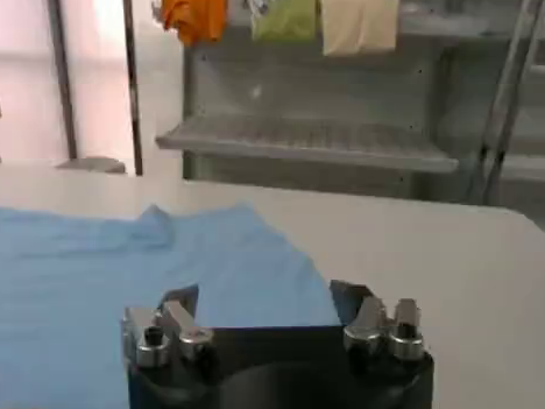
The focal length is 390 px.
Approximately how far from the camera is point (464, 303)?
0.375 m

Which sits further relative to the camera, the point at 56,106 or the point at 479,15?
the point at 56,106

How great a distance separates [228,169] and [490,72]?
0.982 meters

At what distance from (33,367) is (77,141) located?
73.09 inches

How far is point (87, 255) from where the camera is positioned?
0.414 metres

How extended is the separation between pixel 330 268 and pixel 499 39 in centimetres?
92.3

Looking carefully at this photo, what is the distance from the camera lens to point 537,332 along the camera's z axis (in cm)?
34.1

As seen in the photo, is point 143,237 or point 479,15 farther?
point 479,15

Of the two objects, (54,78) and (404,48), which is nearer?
(404,48)

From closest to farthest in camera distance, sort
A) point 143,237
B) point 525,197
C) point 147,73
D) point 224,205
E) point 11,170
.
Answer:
point 143,237
point 224,205
point 11,170
point 525,197
point 147,73

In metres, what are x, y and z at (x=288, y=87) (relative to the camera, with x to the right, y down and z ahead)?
(0.057, -0.432, 1.447)

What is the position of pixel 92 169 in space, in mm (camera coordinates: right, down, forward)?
(-767, -148, 1613)

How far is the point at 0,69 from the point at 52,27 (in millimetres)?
386

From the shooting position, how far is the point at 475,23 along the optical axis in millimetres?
1017

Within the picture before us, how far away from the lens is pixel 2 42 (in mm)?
1772

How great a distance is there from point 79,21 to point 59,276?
5.579 ft

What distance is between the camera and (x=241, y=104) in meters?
1.491

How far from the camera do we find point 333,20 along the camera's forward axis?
3.343 ft

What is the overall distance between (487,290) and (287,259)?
0.208 meters

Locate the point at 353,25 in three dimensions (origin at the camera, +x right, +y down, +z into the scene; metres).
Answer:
(0.210, -0.466, 1.018)

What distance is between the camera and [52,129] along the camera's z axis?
6.219 feet

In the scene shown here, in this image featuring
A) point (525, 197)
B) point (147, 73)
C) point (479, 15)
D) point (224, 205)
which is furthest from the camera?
point (147, 73)

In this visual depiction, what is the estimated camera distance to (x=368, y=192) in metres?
1.508
